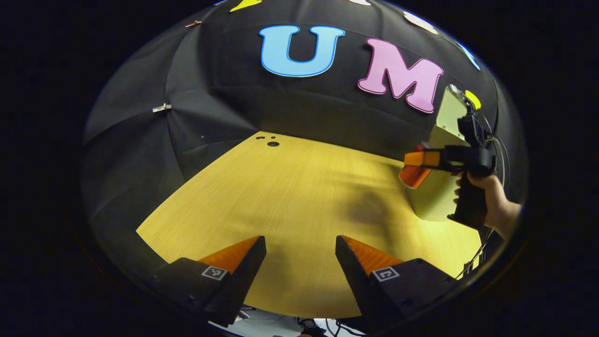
Check which of point x=294, y=137 and point x=298, y=79 is farther from the camera.
point x=294, y=137

Say the depth of point x=202, y=240. In centimeters, please. Round it.
23 centimeters

What's the straight distance from point x=202, y=240 over to point x=298, y=79 (centimeters)? Round it.
66 centimeters

whats closer to the camera point x=241, y=141 or point x=205, y=104
point x=205, y=104

What distance separates point x=326, y=92 from the camera (centimeters)? Round it.
50 centimeters

In the actual world, point x=326, y=92 is how far from point x=241, y=141 (centimeters)? Round it.
50 centimeters

